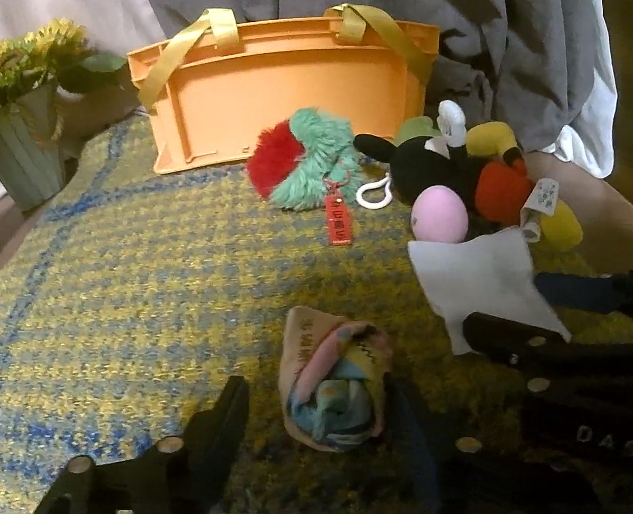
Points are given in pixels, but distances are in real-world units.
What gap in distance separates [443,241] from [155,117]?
291 millimetres

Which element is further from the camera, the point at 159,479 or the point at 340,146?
the point at 340,146

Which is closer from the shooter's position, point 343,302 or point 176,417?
point 176,417

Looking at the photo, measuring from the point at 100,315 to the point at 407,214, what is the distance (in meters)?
0.22

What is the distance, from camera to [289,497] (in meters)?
0.10

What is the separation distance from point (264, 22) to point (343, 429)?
0.945 feet

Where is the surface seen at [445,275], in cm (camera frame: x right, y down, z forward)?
(7.0, 0.9, 16.9)

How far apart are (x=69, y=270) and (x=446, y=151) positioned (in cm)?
28.6

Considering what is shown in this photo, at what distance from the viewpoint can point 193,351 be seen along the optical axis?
148 mm

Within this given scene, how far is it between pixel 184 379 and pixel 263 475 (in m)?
0.06

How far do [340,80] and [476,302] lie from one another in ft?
0.76

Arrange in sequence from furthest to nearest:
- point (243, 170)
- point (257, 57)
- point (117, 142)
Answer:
point (117, 142)
point (243, 170)
point (257, 57)

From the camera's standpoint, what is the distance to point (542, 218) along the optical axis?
0.16m

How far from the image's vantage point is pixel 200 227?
0.23m

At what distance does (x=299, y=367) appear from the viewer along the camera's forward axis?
10.2 centimetres

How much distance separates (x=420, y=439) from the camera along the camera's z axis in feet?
0.24

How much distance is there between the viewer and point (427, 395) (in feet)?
0.41

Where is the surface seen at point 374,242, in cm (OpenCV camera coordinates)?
(3.7, -0.9, 20.7)

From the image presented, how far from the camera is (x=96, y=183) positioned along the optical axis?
33.2 centimetres

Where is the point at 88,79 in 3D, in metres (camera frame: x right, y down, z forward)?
(-0.340, -0.283, 0.352)

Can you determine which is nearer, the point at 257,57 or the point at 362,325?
the point at 362,325

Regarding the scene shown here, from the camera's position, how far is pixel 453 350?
0.14 metres

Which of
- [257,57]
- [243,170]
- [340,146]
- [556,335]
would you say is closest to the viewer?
[556,335]
